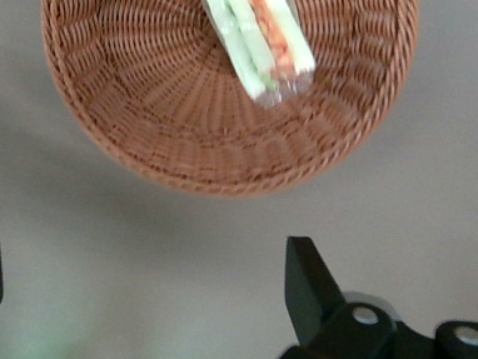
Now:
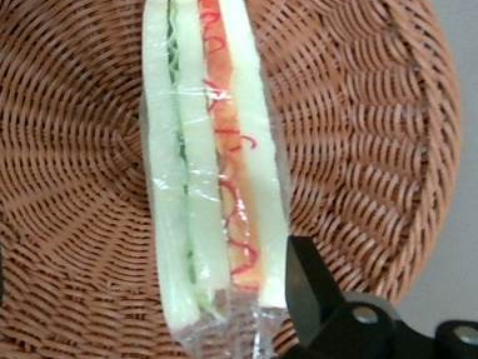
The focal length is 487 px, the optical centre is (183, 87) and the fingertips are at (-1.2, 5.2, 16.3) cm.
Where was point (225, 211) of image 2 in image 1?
[264, 33]
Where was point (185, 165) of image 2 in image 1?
[235, 18]
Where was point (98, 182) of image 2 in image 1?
[195, 65]
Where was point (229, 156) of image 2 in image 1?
[257, 4]
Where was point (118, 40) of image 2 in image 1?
out of view
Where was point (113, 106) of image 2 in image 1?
[188, 13]
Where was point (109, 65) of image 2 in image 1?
out of view
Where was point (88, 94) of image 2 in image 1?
[170, 11]
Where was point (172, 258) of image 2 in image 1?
[243, 65]
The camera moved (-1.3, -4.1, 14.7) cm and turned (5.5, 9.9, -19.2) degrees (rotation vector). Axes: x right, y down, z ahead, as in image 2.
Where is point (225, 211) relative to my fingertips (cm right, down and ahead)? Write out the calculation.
Match in image 1: (264, 33)
Lens distortion: small
Corrected for the turn = (264, 33) rotated by (-5.5, -9.9, 19.2) degrees = (186, 95)
Parallax in y = 95 - 211 = -116 px
Pixels from centre = 95 - 87 = 8 px
Depth = (focal length * move down - pixels from centre * move ahead) / parallax = (487 * (-4.1) - 8 * 14.7) / (-116) = (-1996.7 - 117.6) / (-116) = -2114.3 / (-116) = 18.2 cm
Right of the camera = (x - centre x) * depth / focal length = (225 - 183) * 18.2 / 487 = 1.6 cm
Down from the camera = (y - centre y) * depth / focal length = (211 - 87) * 18.2 / 487 = 4.6 cm
Offset = (right, down, depth) - fingertips = (1.6, 4.6, 18.2) - (-1.2, 5.2, 16.3) = (2.8, -0.6, 1.9) cm
Would the fingertips close on that exact spot? no
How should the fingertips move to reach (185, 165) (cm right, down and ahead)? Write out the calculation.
Match in image 1: (235, 18)
Lens distortion: small
Corrected for the turn = (235, 18) rotated by (-5.5, -9.9, 19.2) degrees = (164, 71)
Parallax in y = 71 - 165 = -94 px
Pixels from centre = 71 - 87 = -16 px
Depth = (focal length * move down - pixels from centre * move ahead) / parallax = (487 * (-4.1) - (-16) * 14.7) / (-94) = (-1996.7 - (-235.2)) / (-94) = -1761.5 / (-94) = 18.7 cm
Right of the camera = (x - centre x) * depth / focal length = (185 - 183) * 18.7 / 487 = 0.1 cm
Down from the camera = (y - centre y) * depth / focal length = (165 - 87) * 18.7 / 487 = 3.0 cm
Offset = (right, down, depth) - fingertips = (0.1, 3.0, 18.7) - (-1.2, 5.2, 16.3) = (1.3, -2.2, 2.4) cm
Would the fingertips close on that exact spot? no
